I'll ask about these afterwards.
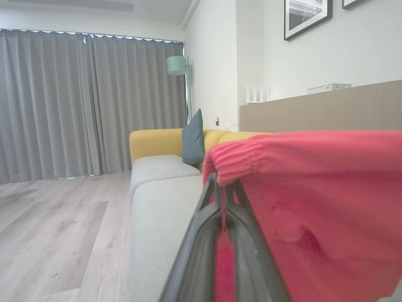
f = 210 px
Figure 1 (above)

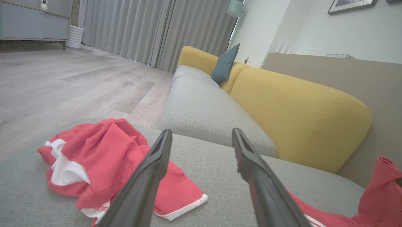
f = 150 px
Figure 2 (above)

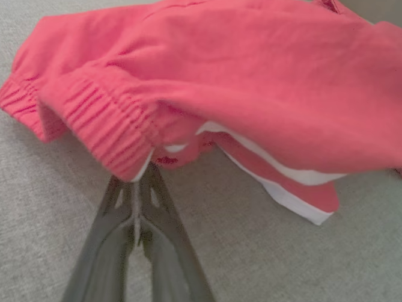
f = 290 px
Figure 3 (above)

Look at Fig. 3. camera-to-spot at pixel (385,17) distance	0.7 m
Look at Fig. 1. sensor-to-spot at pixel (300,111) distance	1.1 m
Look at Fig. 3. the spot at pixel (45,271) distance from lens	0.1 m
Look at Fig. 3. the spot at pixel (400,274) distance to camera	0.2 m
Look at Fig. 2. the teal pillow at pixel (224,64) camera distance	1.9 m
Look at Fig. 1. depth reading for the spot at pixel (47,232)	1.6 m
